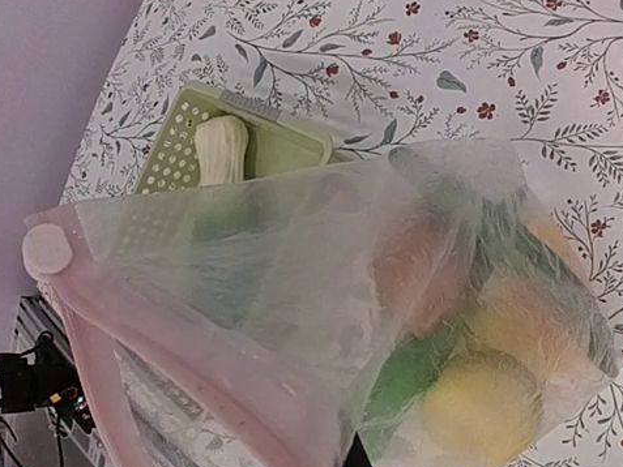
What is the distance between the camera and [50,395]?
55.9 centimetres

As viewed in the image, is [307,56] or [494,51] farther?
[307,56]

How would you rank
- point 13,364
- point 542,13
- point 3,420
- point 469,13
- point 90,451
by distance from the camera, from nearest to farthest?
1. point 542,13
2. point 469,13
3. point 13,364
4. point 90,451
5. point 3,420

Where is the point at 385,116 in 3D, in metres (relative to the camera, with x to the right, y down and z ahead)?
(0.071, -0.112, 0.414)

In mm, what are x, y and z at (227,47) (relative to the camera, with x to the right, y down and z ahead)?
(-109, -238, 533)

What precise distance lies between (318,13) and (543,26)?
0.832ft

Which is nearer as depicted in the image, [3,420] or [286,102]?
[286,102]

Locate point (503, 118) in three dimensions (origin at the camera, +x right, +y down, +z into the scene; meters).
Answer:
(0.168, -0.100, 0.357)

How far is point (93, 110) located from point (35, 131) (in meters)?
0.120

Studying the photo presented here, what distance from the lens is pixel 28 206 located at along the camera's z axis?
69.0 centimetres

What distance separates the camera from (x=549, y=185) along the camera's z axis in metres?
0.332

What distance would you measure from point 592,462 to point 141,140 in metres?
0.648

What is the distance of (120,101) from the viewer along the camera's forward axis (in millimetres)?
639

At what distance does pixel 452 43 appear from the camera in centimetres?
38.7

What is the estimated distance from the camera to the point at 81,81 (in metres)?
0.694

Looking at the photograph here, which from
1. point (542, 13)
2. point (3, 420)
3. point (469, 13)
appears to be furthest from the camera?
point (3, 420)

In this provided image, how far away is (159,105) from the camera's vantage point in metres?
0.585

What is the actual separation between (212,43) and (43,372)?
1.776ft

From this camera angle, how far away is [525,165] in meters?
0.343

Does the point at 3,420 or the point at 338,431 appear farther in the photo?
the point at 3,420

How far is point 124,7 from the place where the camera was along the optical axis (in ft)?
2.303

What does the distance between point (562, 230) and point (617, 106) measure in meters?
0.120

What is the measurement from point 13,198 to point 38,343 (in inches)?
10.00
